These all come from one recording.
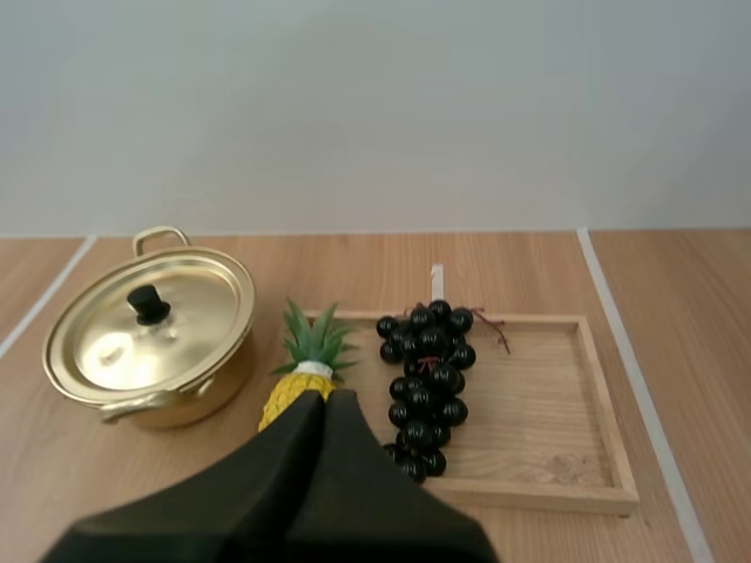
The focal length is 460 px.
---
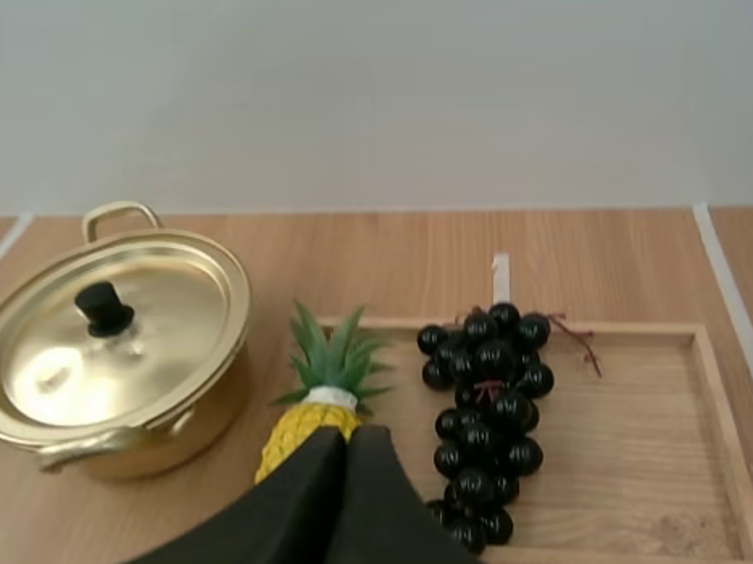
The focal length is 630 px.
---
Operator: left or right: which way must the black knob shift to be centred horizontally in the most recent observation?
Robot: right
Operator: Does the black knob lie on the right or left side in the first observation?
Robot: left
